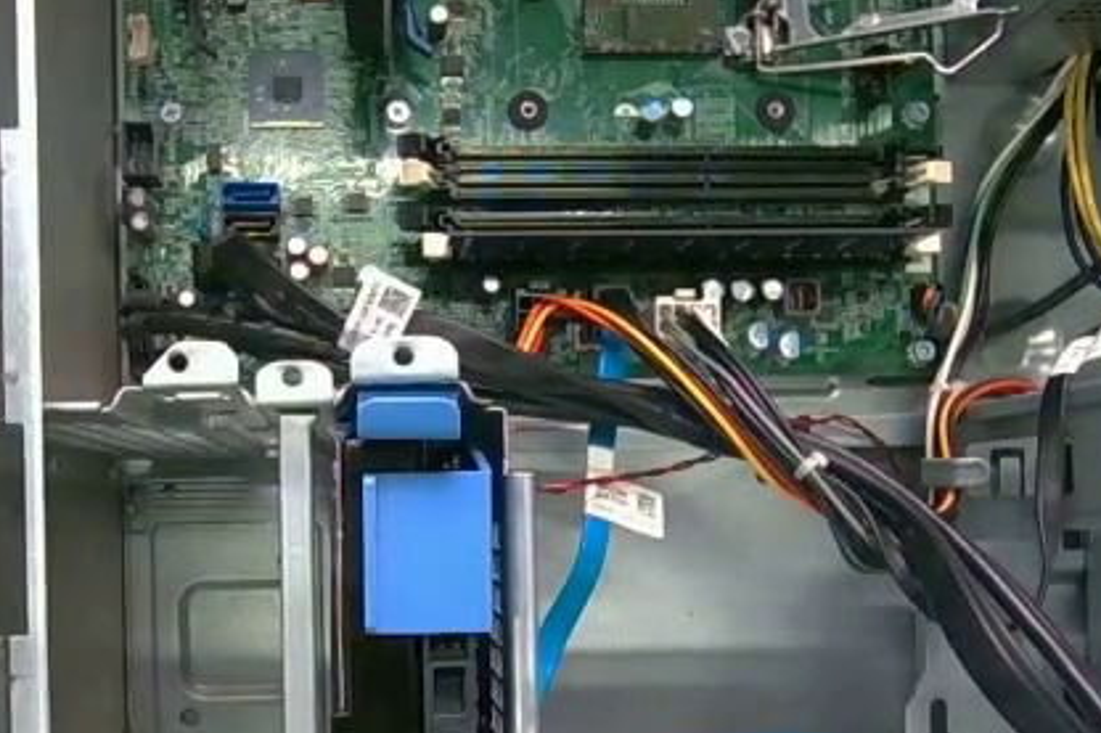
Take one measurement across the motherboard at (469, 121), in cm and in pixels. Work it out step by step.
Actual span: about 24.6 cm
Edges: (123, 121), (938, 121)
Span in the image = 938 - 123 = 815 px
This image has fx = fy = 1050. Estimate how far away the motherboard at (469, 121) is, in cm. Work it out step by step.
Depth = focal length * actual span / span in the image = 1050 * 24.6 / 815 = 31.7 cm
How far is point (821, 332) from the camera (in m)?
0.318
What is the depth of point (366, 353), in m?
0.170
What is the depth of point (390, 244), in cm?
31.2
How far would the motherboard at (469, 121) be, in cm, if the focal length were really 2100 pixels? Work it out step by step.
Depth = focal length * actual span / span in the image = 2100 * 24.6 / 815 = 63.4 cm
